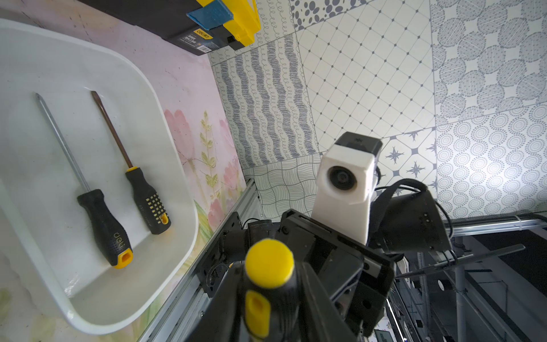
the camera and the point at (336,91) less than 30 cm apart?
Nope.

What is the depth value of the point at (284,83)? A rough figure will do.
63 cm.

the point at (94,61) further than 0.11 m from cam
Yep.

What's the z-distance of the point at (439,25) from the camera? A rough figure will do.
50 cm.

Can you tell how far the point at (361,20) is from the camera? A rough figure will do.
53 cm.

